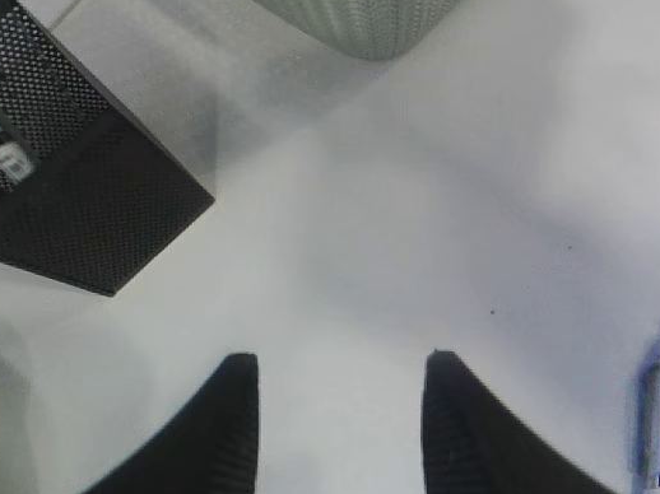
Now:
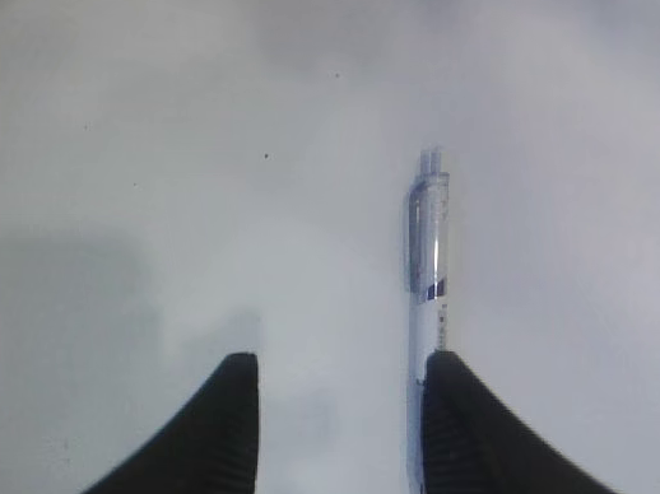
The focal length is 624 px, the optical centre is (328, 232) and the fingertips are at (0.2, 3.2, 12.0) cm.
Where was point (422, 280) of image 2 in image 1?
[652, 464]
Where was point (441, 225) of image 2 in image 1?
out of view
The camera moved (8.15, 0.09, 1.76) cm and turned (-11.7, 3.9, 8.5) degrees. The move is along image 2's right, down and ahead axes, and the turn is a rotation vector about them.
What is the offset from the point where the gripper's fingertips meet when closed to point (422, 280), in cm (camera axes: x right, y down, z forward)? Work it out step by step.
In image 1: (652, 464)
Lens distortion: small
With the camera's turn undone = (652, 464) rotated by (11.7, -3.9, -8.5) degrees = (606, 280)
Parallax in x = 606 − 422 = 184 px
Pixels from centre = 606 − 328 = 278 px
Depth = (focal length × move right − pixels from centre × move ahead) ÷ parallax = (624 × 8.15 − 278 × 1.76) ÷ 184 = (5085.6 − 489.28) ÷ 184 = 4596.32 ÷ 184 = 25.0 cm
Right of the camera = (x − centre x) × depth ÷ focal length = (422 − 328) × 25.0 ÷ 624 = 3.8 cm
Down from the camera = (y − centre y) × depth ÷ focal length = (280 − 232) × 25.0 ÷ 624 = 1.9 cm
From the fingertips = (right, down, depth) − fingertips = (3.8, 1.9, 25.0) − (0.2, 3.2, 12.0) = (3.6, -1.3, 13.0) cm
Between the fingers? no
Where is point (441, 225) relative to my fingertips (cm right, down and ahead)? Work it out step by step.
In image 1: out of view, so can't triangulate
Depth by eye ≈ 25.2 cm
Right of the camera = (x − centre x) × depth ÷ focal length = (441 − 328) × 25.2 ÷ 624 = 4.6 cm
Down from the camera = (y − centre y) × depth ÷ focal length = (225 − 232) × 25.2 ÷ 624 = -0.3 cm
From the fingertips = (right, down, depth) − fingertips = (4.6, -0.3, 25.2) − (0.2, 3.2, 12.0) = (4.4, -3.5, 13.2) cm
Between the fingers? no
